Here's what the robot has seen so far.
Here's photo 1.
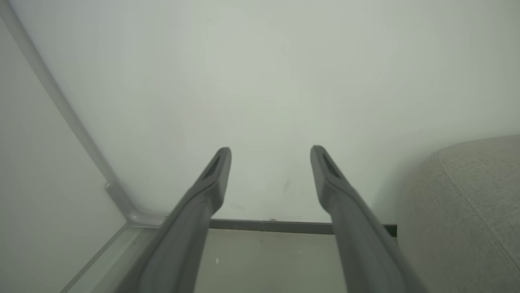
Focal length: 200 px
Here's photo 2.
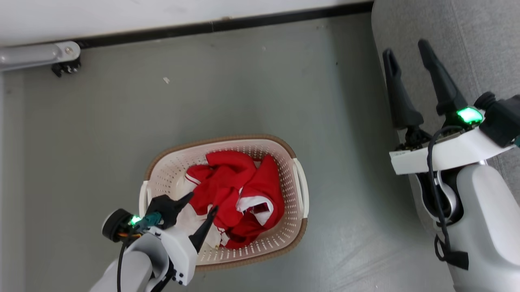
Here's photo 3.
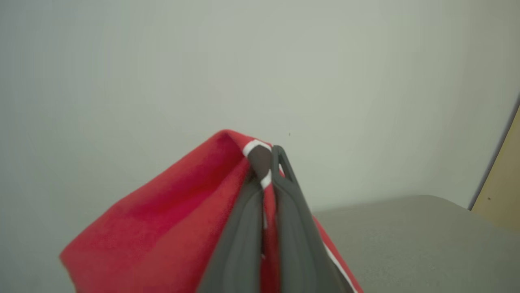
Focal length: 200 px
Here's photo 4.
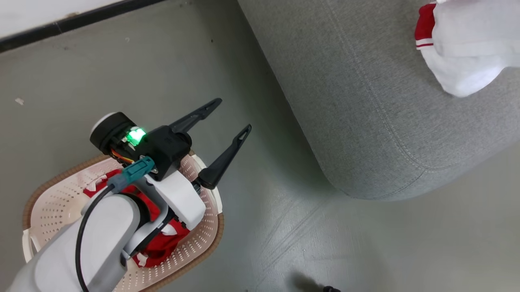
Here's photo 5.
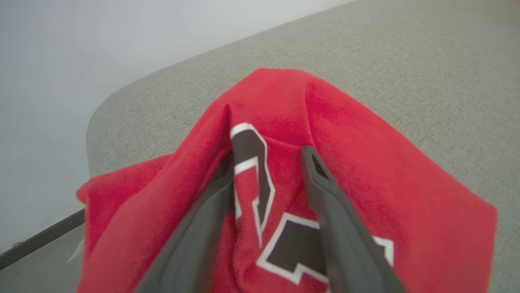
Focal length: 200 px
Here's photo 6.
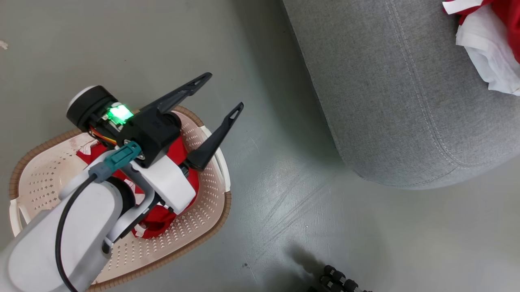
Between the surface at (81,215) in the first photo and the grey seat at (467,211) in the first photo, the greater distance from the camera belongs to the surface at (81,215) in the first photo.
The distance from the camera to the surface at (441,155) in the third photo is 30 inches.
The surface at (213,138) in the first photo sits 20 inches from the camera.
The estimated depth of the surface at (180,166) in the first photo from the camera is 24 inches.
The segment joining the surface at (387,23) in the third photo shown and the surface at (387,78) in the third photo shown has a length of 5 inches.
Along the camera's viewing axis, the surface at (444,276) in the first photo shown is 10 inches out.
